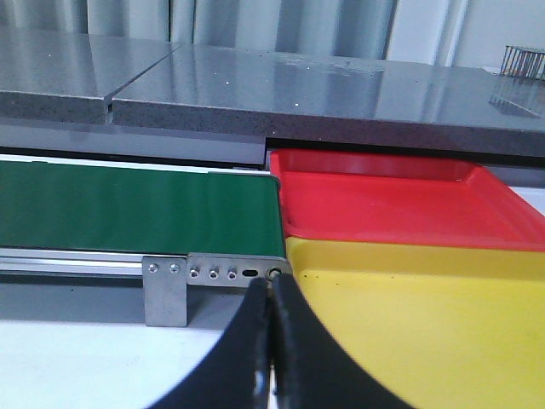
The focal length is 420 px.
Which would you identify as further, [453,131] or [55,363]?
[453,131]

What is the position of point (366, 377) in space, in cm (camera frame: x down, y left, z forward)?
(3.0, -1.6, 6.8)

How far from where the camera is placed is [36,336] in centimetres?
32.7

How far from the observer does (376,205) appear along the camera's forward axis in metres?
0.564

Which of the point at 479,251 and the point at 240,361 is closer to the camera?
the point at 240,361

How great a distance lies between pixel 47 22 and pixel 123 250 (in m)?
1.083

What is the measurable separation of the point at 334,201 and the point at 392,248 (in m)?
0.154

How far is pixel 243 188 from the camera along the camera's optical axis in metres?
0.427

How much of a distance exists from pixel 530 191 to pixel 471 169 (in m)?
0.099

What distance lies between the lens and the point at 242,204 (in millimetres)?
396

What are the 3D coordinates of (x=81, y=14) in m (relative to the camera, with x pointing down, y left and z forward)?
(-0.481, 0.505, 1.133)

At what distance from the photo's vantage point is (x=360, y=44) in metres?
1.191

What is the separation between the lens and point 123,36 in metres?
1.160

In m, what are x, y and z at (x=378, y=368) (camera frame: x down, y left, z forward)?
(0.132, -0.082, 0.321)

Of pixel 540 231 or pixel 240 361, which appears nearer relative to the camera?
pixel 240 361

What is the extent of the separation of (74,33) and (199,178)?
87.2 cm

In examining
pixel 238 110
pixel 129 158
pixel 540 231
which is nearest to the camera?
pixel 540 231

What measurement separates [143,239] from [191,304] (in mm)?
78

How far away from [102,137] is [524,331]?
56.7 cm

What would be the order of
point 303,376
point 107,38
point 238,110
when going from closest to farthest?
point 303,376
point 238,110
point 107,38

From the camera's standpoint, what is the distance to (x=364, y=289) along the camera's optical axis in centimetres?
40.3

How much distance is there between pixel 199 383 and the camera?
67mm

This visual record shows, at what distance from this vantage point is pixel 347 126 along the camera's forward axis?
60.3cm
